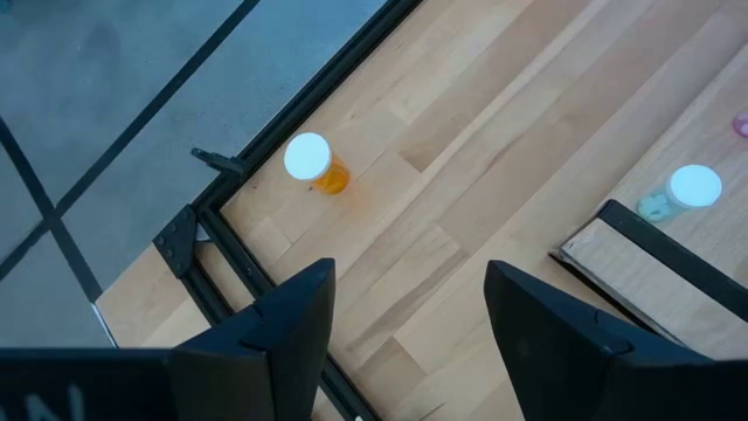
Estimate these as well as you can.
**In this picture, the lone orange bottle at [316, 164] is left of the gripper or right? Format: JSON**
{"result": "left"}

**How far does the hand have to reach forward to get level with the lone orange bottle at [316, 164]? Use millimeters. Format: JSON**
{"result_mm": 244}

